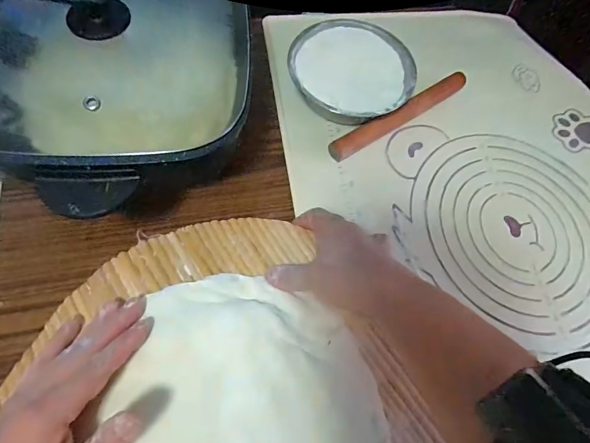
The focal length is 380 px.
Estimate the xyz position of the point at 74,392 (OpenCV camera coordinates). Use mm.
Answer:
(-142, 109, 245)

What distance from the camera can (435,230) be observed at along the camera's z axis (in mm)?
487

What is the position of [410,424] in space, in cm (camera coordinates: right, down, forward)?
(9.0, 15.8, 30.0)

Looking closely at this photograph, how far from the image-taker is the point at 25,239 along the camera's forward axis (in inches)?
16.90

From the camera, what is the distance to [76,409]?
0.796ft

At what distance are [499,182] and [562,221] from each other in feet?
0.301

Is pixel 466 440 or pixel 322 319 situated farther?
pixel 322 319

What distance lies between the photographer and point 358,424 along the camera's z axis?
29.1cm

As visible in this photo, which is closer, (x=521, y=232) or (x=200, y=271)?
(x=200, y=271)

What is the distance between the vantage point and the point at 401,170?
0.519 meters

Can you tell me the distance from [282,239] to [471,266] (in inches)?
10.35

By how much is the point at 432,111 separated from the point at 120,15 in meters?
0.413

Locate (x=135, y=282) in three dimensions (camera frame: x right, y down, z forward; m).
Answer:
(-0.136, 0.052, 0.327)

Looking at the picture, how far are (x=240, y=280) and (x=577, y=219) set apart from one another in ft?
1.492

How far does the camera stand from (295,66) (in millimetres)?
514

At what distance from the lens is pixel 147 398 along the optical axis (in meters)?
0.275

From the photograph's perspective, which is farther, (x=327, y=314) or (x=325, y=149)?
(x=325, y=149)

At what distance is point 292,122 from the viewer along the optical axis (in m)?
0.529

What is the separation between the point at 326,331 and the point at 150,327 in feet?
0.458

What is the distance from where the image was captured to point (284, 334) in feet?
0.996

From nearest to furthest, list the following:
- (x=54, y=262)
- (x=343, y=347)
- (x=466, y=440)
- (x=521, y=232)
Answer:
1. (x=466, y=440)
2. (x=343, y=347)
3. (x=54, y=262)
4. (x=521, y=232)

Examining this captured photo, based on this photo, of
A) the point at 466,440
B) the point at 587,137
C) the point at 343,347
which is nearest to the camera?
the point at 466,440

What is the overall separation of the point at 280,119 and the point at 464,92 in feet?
0.911
